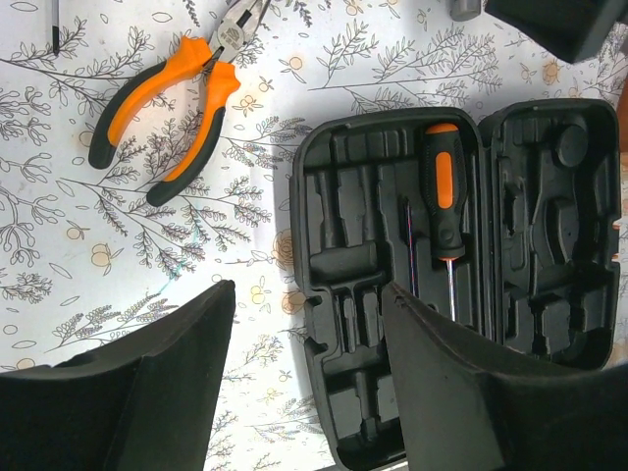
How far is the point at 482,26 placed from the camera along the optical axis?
296mm

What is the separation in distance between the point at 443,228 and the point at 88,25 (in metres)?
0.252

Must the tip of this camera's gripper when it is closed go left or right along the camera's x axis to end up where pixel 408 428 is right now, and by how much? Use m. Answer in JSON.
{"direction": "right", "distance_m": 0.031}

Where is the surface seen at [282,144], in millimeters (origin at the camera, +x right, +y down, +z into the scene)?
(-23, -64, 253)

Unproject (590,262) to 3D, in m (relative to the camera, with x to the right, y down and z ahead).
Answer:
(0.250, 0.020, 0.345)

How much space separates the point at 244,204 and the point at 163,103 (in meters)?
0.077

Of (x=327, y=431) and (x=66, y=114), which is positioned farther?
(x=327, y=431)

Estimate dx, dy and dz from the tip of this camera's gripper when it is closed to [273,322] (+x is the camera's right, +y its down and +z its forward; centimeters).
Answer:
(-2.7, 3.9, 11.9)

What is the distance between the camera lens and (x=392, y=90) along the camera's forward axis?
0.276 meters

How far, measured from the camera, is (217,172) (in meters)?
0.241

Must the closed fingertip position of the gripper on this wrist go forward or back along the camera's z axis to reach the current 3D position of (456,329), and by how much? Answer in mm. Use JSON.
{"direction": "back", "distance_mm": 54}

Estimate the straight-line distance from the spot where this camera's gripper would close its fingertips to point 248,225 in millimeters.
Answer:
115

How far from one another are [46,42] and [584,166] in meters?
0.408

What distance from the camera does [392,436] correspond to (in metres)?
0.293

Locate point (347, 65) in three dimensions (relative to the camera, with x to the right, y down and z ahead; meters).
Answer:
(0.021, -0.121, 0.262)

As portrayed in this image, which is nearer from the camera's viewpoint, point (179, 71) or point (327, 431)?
point (179, 71)

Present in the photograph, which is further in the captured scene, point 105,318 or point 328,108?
point 328,108

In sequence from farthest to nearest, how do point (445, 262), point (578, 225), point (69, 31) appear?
point (578, 225)
point (445, 262)
point (69, 31)

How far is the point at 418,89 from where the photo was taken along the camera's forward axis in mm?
284

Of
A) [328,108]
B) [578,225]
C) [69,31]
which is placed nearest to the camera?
[69,31]

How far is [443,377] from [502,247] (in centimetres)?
24.3

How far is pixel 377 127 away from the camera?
25.6 cm

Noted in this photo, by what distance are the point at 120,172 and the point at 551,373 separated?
230mm

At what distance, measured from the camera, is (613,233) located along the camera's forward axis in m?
0.336

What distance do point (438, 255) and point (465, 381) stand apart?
0.725 feet

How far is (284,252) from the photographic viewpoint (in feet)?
0.868

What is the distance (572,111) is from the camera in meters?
0.317
